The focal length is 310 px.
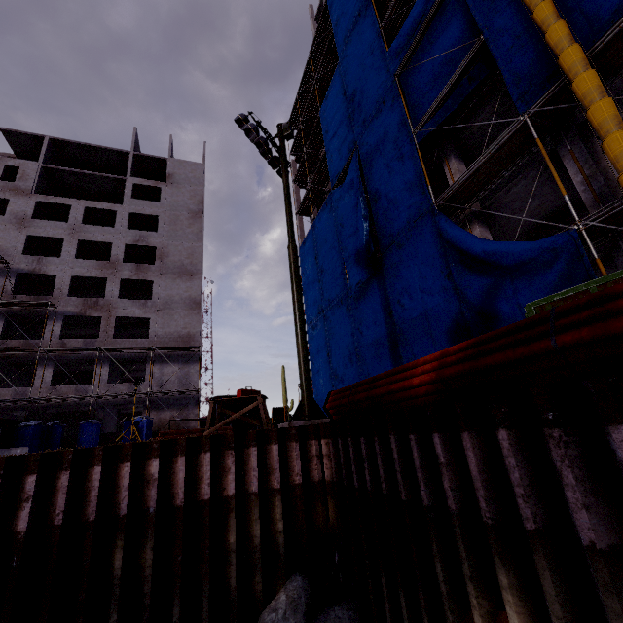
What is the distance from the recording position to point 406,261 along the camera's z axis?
14336 millimetres

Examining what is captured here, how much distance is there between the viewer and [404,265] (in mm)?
14461

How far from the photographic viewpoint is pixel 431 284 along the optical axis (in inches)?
502

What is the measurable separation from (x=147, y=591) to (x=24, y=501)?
268 cm

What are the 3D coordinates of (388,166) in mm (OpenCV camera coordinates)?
(3944, -7367, 15875)

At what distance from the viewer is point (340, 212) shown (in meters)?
20.5

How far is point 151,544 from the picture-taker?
5.83 m

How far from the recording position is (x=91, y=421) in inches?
946

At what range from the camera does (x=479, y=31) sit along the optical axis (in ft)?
38.4

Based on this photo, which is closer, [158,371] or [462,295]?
[462,295]

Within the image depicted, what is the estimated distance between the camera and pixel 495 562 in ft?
10.5

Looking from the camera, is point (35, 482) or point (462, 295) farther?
point (462, 295)

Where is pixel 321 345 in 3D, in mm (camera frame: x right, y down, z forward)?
(771, 2532, 23484)

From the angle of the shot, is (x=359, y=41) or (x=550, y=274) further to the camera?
(x=359, y=41)

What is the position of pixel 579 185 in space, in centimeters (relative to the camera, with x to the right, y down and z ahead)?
(813, -382, 945)

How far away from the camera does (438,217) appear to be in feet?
40.8

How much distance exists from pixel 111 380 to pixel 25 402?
6.40 m

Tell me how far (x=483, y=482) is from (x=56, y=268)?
120 feet

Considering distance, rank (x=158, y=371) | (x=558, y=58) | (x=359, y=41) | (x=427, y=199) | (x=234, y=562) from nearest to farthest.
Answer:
(x=234, y=562) → (x=558, y=58) → (x=427, y=199) → (x=359, y=41) → (x=158, y=371)

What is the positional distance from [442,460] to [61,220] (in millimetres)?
43602

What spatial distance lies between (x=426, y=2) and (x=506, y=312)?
1423 cm

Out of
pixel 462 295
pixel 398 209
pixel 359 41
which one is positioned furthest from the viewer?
pixel 359 41

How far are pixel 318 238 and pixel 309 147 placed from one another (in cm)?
1002
